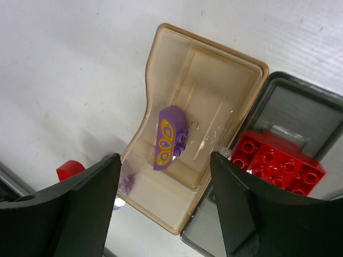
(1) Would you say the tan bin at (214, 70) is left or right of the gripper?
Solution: right
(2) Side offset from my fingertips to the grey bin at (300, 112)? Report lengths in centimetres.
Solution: 11.4 cm to the right
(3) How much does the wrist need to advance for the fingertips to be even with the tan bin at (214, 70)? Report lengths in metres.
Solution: 0.089 m
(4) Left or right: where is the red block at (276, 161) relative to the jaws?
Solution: right
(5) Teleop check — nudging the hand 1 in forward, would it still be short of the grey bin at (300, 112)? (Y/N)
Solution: Y
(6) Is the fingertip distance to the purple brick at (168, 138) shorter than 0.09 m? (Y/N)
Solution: Y
